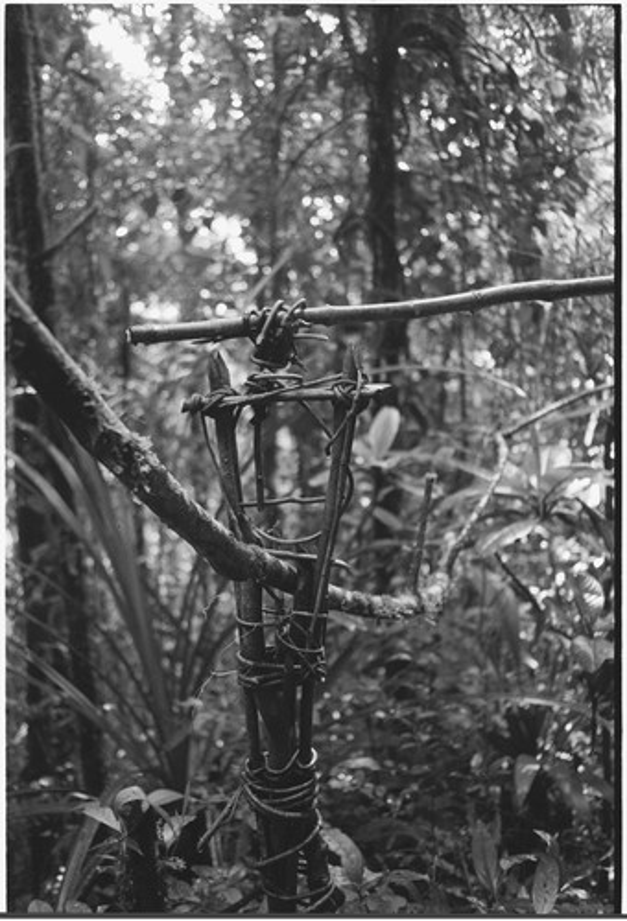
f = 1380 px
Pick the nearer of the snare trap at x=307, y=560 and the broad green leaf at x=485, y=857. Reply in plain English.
Between the broad green leaf at x=485, y=857 and the snare trap at x=307, y=560, the nearer to the camera turns out to be the snare trap.
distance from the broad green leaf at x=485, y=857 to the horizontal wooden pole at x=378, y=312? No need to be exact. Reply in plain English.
The real-world distance between the broad green leaf at x=485, y=857 and the horizontal wooden pole at x=378, y=312 is approximately 0.8 m.
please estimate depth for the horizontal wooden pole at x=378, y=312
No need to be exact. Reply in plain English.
Judging by eye, the horizontal wooden pole at x=378, y=312 is 1.8 m from the camera.
